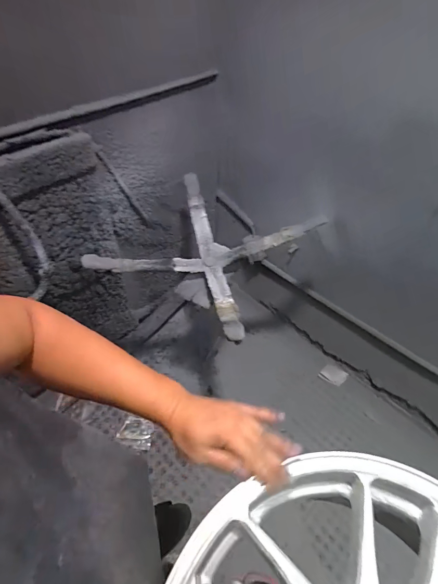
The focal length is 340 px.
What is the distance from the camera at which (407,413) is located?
1502 mm

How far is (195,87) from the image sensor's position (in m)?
1.079

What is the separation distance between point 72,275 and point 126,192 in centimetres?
34.7

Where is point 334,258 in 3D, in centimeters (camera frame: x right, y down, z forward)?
(47.3, -13.8, 139.9)

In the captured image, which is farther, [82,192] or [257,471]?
[82,192]

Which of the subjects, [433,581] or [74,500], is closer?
[74,500]

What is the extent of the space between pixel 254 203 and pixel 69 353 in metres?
1.188

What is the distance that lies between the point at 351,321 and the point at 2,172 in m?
1.351

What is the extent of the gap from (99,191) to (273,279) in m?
0.912

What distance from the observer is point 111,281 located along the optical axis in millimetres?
1372

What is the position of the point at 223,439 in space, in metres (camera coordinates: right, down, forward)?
(0.005, 0.175, 0.405)

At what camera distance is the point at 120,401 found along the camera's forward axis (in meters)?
0.432

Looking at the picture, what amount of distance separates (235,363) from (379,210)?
3.307 feet

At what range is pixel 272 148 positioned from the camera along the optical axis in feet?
3.634

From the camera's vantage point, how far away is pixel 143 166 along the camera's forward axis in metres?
1.195

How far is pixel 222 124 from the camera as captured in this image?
1.115m

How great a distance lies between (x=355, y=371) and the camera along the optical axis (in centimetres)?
161.4

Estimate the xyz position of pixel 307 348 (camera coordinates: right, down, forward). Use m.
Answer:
(0.444, 0.284, 1.714)

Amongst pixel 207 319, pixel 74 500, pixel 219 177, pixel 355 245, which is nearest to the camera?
pixel 74 500

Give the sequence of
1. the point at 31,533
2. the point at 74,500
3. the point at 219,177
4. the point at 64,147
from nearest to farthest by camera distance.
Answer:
1. the point at 31,533
2. the point at 74,500
3. the point at 64,147
4. the point at 219,177

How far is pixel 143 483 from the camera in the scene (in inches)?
16.31

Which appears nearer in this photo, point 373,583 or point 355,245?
point 373,583

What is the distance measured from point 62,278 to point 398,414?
4.923 ft
